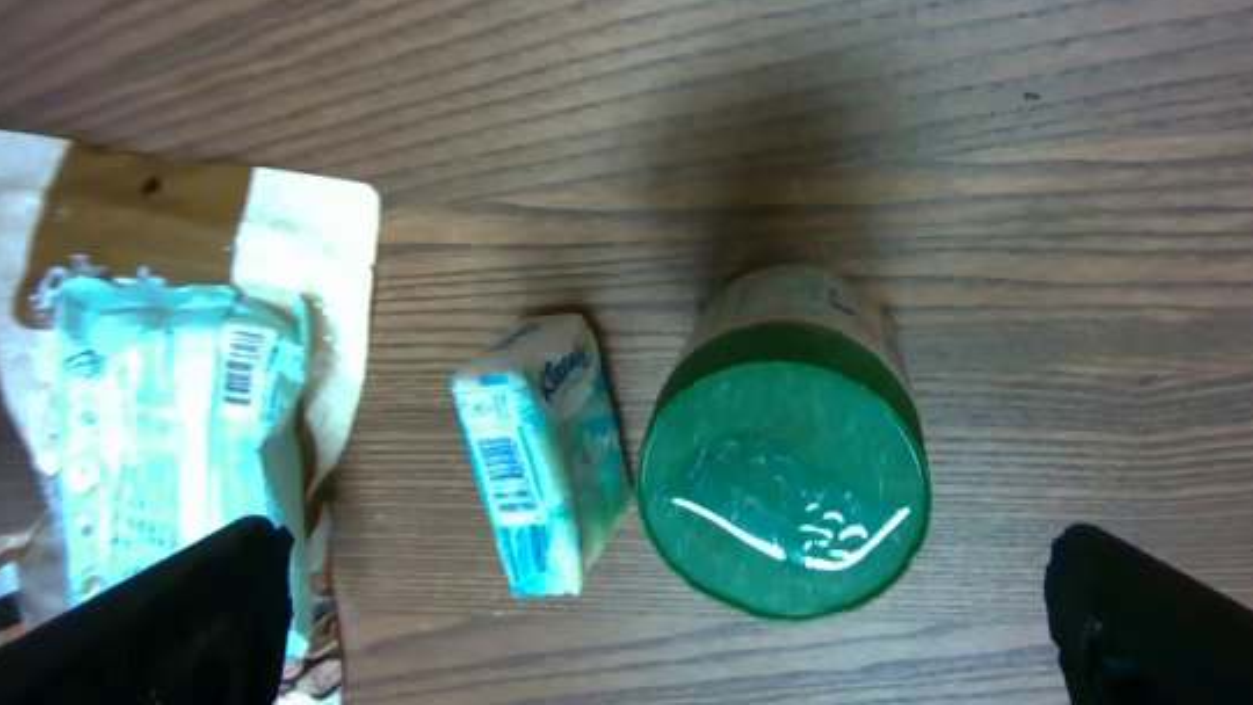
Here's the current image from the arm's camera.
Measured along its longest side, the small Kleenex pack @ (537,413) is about 0.077 m.
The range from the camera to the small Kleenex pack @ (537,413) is 0.208 m.
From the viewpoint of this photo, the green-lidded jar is 0.165 m away.
